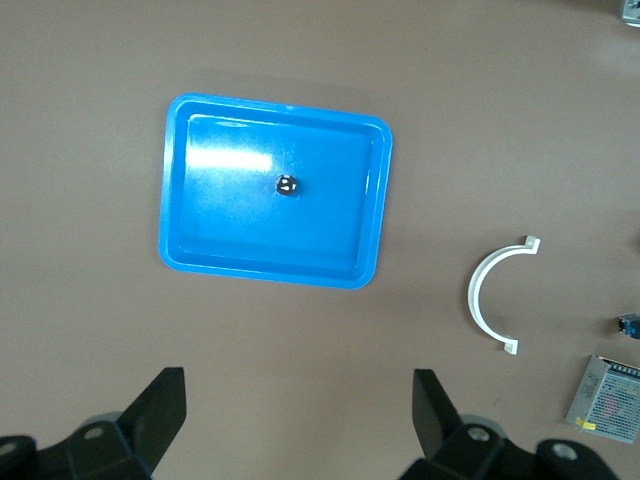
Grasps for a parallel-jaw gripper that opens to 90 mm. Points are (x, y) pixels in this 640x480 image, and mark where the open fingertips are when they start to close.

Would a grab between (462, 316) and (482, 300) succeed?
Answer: Yes

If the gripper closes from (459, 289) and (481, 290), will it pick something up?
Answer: Yes

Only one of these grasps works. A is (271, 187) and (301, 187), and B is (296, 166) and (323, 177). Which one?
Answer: A

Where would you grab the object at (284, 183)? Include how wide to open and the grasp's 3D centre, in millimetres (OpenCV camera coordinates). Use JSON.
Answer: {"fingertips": [[271, 185], [301, 185]], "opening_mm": 45, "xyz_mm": [-56, -90, 591]}

